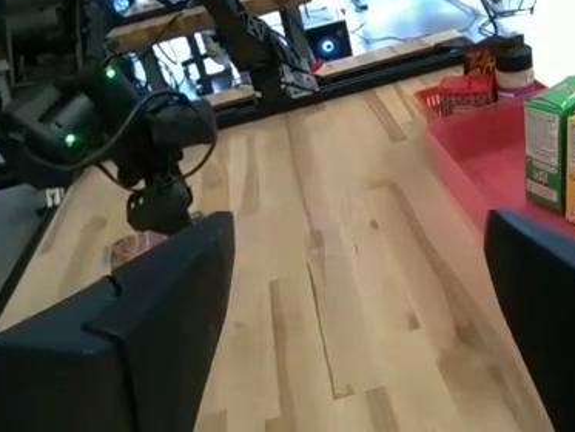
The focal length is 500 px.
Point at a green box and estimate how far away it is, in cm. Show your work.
Location: (568, 94)
Edges: (530, 199), (570, 76)
Span in pixels = sqrt((570 - 530)^2 + (199 - 76)^2) = 129 px
True span ≈ 13.4 cm
Distance from the camera = focal length * true span / span in pixels = 500 * 13.4 / 129 = 51.9 cm
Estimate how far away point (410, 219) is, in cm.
56.9
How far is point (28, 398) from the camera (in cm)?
4.3
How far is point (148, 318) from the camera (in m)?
0.07
